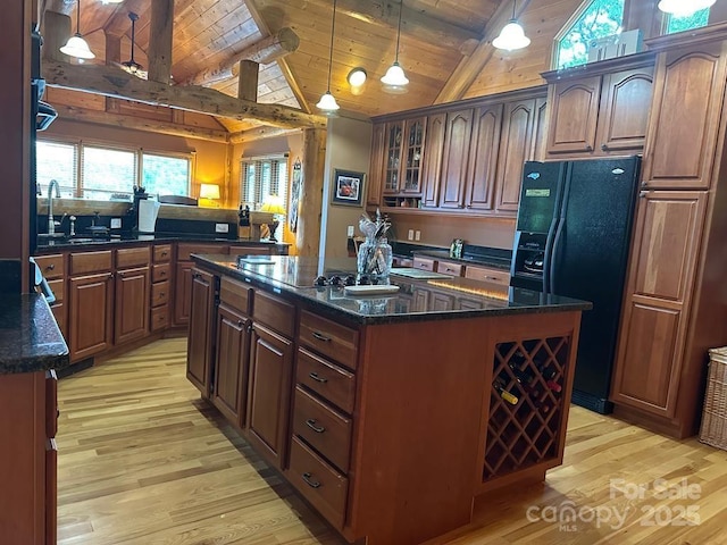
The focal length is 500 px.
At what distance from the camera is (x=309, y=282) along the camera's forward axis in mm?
2283

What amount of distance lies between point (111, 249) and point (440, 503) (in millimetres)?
2985

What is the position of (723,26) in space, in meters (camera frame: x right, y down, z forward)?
(2.03, -1.39, 2.82)

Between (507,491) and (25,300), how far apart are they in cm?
211

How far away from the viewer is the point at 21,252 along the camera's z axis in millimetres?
1535

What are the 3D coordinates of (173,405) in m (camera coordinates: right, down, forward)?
(-1.18, 0.83, 3.10)

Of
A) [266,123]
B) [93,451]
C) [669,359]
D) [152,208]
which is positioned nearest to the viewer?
[93,451]

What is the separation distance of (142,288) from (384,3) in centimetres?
358

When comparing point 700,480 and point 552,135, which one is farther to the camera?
point 552,135

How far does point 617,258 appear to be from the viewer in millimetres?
3326

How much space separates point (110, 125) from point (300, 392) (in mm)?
8938

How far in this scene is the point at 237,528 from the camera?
6.42ft

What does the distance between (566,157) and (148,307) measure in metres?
3.56

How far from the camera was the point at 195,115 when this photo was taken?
32.4 ft

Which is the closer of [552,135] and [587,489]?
[587,489]

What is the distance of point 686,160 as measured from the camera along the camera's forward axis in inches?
119

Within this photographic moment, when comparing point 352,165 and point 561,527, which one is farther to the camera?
point 352,165

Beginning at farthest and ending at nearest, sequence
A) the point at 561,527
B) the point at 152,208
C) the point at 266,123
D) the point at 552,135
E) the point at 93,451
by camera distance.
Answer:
the point at 266,123 > the point at 152,208 > the point at 552,135 > the point at 93,451 > the point at 561,527

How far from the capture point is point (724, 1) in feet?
11.4

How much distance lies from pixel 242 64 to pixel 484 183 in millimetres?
3155

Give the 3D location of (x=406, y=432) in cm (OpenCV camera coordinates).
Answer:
(16, 58, 182)

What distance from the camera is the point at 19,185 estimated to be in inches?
59.0

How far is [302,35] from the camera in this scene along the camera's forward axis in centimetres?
527
